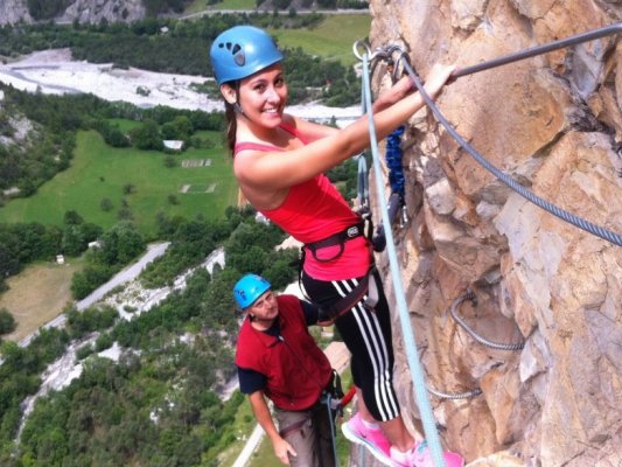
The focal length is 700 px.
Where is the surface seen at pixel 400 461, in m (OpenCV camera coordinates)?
(0.53, 1.34, 4.12)

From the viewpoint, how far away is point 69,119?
62.8m

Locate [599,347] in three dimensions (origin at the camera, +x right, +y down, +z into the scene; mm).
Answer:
(1377, 544, 3383)

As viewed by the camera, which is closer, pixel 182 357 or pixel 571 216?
pixel 571 216

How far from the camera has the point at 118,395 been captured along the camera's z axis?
108 feet

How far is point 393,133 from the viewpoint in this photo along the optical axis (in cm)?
498

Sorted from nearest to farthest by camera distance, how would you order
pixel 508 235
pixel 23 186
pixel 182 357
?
pixel 508 235 → pixel 182 357 → pixel 23 186

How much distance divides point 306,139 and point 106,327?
38994mm

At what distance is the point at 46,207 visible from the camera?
53.4 m

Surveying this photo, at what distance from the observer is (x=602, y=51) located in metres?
3.20

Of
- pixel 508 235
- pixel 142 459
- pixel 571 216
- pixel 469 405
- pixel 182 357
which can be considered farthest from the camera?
pixel 182 357

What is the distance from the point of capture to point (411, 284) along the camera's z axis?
5973 mm

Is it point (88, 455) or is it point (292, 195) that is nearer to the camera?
point (292, 195)

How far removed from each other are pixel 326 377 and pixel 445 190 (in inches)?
61.2

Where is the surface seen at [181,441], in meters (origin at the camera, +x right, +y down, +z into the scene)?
(-5.23, 8.41, 28.00)

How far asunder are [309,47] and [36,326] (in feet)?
154

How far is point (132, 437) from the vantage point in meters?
29.8

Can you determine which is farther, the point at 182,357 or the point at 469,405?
the point at 182,357

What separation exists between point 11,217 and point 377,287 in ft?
176

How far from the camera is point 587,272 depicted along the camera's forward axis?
345cm

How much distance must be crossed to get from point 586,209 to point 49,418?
3328cm

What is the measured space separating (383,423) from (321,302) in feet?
2.87

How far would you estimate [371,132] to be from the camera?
2.74m
